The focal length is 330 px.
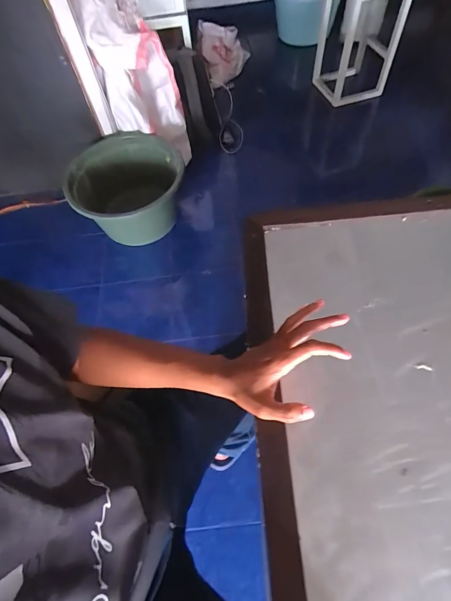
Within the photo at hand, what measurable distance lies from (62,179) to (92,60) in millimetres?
553

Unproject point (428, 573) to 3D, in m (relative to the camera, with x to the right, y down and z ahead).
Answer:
(0.207, 0.278, 0.335)

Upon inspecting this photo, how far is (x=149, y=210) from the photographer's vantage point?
1.261 meters

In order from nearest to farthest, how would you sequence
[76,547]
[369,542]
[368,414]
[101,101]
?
[76,547]
[369,542]
[368,414]
[101,101]

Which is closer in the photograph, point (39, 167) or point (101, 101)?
point (101, 101)

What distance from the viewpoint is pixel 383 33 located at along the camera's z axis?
2100mm

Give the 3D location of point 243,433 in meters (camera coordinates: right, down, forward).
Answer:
(0.050, 0.365, 0.902)

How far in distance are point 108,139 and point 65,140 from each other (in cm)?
21.6

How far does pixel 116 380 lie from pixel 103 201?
4.623 feet

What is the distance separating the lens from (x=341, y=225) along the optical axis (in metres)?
0.562

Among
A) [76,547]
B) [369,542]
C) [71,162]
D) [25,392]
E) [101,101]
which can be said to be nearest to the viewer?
[25,392]

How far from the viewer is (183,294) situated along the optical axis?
1.378 m

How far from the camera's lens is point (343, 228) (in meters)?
0.561

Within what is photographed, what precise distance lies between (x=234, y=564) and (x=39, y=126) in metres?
1.845

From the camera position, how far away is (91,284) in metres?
1.434

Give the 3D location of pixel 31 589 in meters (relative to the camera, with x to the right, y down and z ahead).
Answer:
(-0.123, 0.183, 0.209)

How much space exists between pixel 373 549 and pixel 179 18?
193.3cm

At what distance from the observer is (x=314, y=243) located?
0.564 m

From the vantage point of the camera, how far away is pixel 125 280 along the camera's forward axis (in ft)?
4.722

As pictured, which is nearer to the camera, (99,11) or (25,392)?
(25,392)

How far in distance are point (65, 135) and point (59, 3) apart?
21.35 inches

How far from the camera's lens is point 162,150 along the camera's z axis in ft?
4.711

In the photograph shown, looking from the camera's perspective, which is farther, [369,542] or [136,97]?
[136,97]
